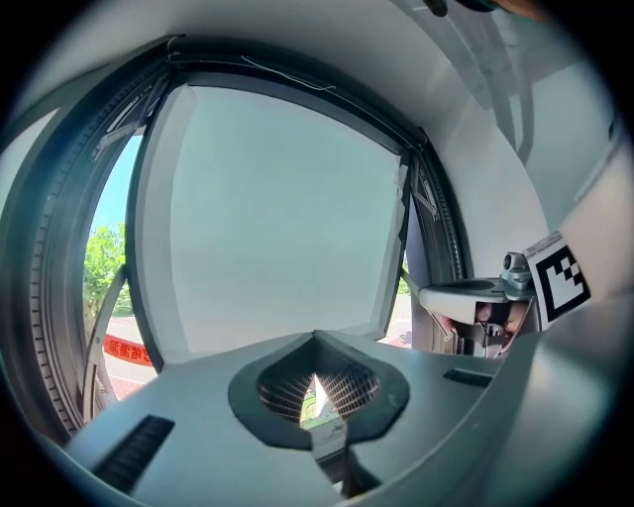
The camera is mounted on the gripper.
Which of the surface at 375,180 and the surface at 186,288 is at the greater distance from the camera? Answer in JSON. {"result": "surface at 375,180"}
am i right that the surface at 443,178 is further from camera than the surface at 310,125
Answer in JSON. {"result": true}
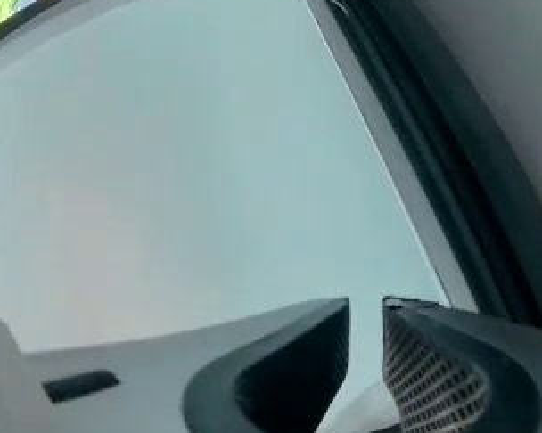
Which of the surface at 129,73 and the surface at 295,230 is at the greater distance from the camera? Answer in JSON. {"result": "surface at 129,73"}
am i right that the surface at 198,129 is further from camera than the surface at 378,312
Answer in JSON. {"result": true}
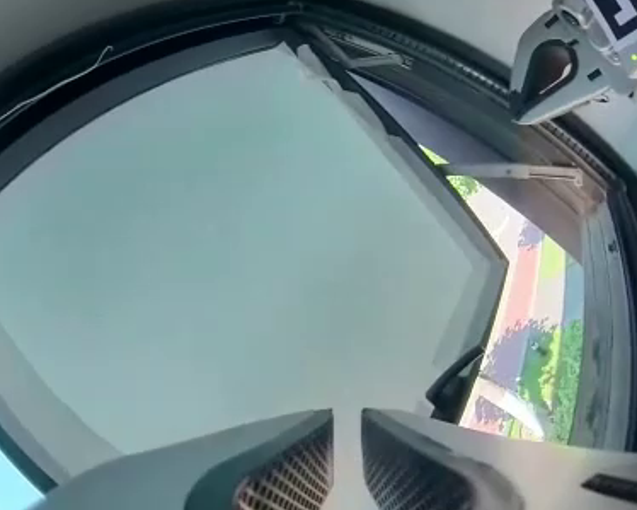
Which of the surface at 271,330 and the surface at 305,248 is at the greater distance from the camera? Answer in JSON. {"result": "surface at 305,248"}
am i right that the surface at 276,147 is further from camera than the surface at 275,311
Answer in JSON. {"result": true}
